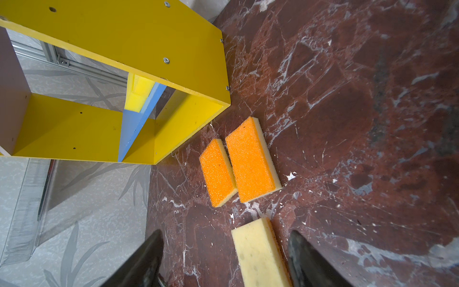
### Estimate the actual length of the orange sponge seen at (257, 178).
About 0.114 m.

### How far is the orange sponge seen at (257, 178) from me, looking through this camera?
About 0.240 m.

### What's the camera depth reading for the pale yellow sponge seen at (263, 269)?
About 0.212 m.

